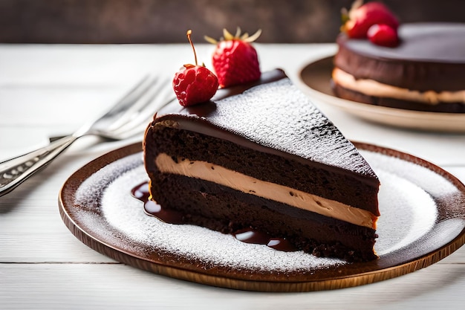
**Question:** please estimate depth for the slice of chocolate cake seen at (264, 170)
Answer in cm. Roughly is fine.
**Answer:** 44 centimetres.

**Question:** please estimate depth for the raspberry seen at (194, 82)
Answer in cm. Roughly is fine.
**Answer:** 45 centimetres.

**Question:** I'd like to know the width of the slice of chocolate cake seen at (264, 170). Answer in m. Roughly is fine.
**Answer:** 0.07 metres.

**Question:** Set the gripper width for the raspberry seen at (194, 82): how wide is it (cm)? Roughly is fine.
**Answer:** 2 centimetres.

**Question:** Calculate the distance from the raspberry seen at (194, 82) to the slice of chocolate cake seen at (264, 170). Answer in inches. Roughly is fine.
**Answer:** 2 inches.

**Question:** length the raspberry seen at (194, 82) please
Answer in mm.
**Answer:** 33 millimetres.

